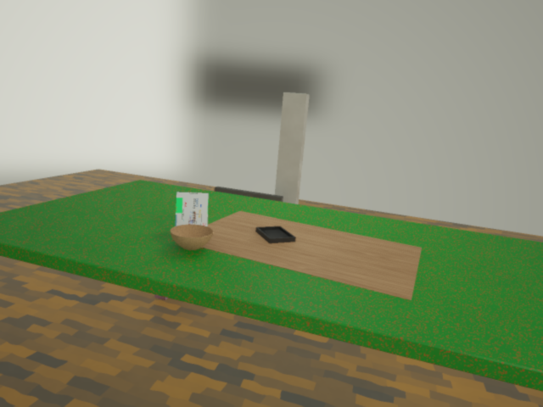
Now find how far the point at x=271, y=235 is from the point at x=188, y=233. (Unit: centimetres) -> 19.9
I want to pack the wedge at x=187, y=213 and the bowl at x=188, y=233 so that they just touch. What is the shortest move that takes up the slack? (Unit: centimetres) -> 2.8
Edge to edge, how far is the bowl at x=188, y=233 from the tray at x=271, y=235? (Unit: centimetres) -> 13.4
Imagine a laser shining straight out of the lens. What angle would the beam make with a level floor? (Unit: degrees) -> 14
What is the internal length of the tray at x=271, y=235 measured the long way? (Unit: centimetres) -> 8.0
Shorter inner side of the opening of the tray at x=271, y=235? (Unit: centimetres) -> 5.9
